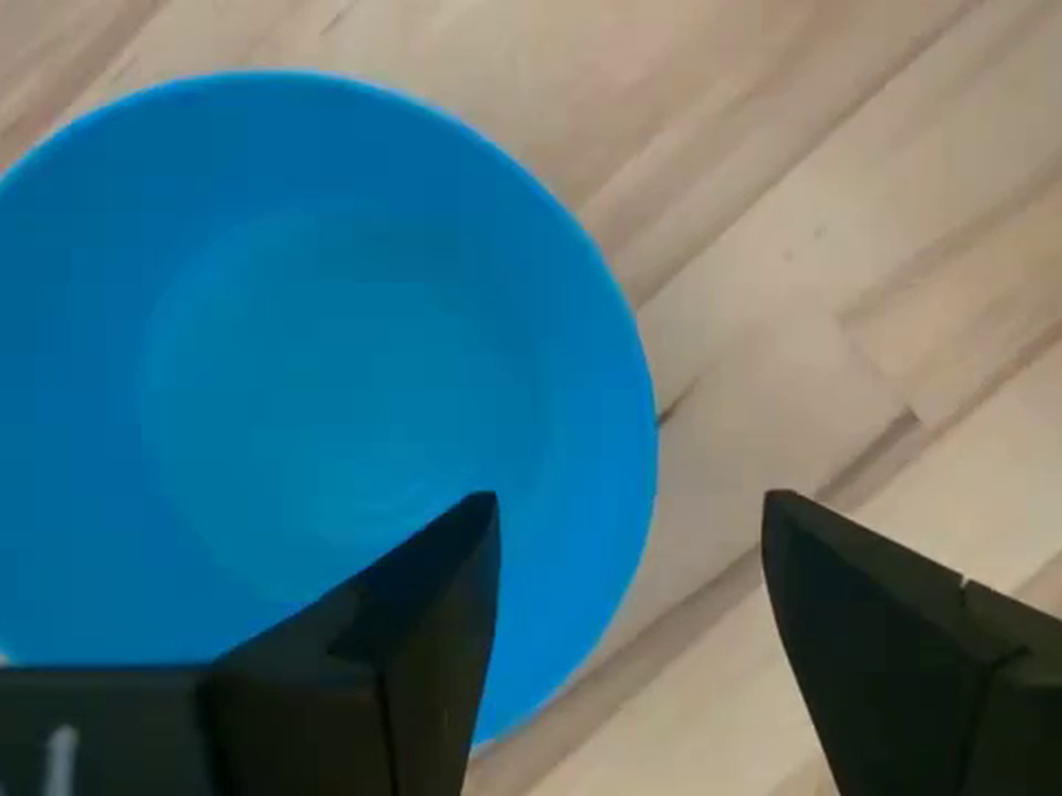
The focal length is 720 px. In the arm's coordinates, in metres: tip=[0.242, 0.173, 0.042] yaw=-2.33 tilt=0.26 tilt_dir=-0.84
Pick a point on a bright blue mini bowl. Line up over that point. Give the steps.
Bright blue mini bowl: at (279, 330)
Where the gripper would land: (632, 514)
Offset right in the picture ≈ -0.072 m
Offset up in the picture ≈ 0.031 m
Picture right, in the arm's axes = (cos(yaw), sin(yaw)) = (cos(-2.33), sin(-2.33)) = (-0.688, -0.725)
Picture up, in the arm's axes = (-sin(yaw), cos(yaw)) = (0.725, -0.688)
Move = offset right × picture right + offset up × picture up = -0.072 × (-0.688, -0.725) + 0.031 × (0.725, -0.688) = (0.072, 0.031) m
Target = tip + move = (0.242, 0.173) + (0.072, 0.031) = (0.314, 0.204) m
Length of the move = √(0.072² + 0.031²) = 0.078 m
Lined up already (within 0.02 m)? 0.078 ≥ 0.02, so no
